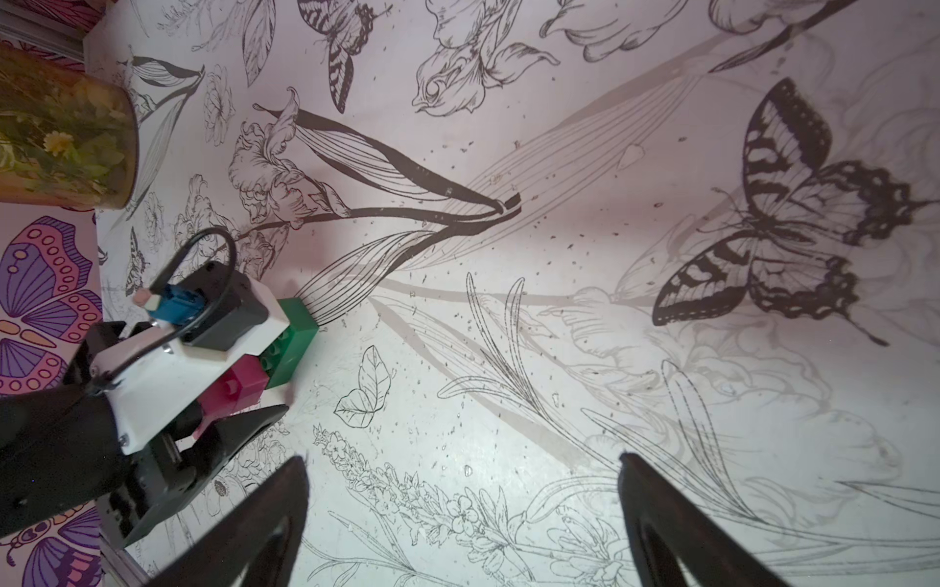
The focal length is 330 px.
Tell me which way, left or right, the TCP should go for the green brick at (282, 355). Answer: Left.
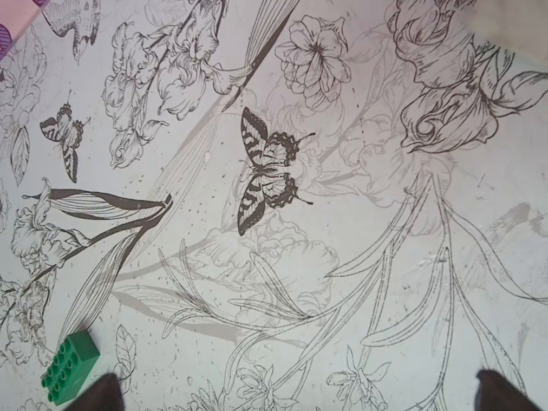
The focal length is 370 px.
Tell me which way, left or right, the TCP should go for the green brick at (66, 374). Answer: Left.
